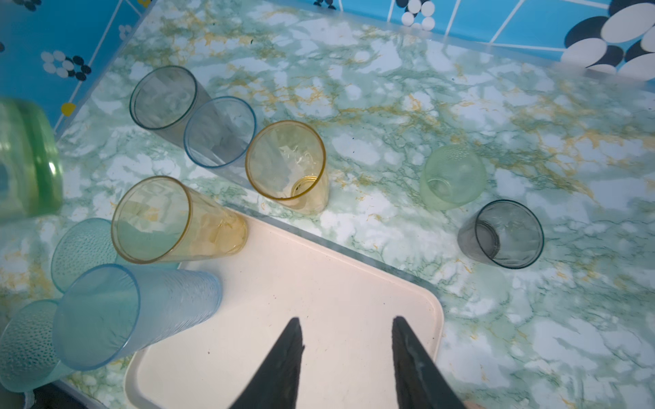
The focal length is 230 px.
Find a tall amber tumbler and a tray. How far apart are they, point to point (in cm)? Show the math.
Tall amber tumbler: pixel (183, 237), depth ≈ 22.1 cm
Tray: pixel (285, 278), depth ≈ 34.0 cm
Difference in the image plane ≈ 10.4 cm
Depth difference = 34.0 - 22.1 = 11.9 cm
Straight-line distance = sqrt(difference in the image plane^2 + depth difference^2) = sqrt(10.4^2 + 11.9^2) = 15.8 cm
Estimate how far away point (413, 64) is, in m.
0.429
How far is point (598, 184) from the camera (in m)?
0.345
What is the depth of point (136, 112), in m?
0.278
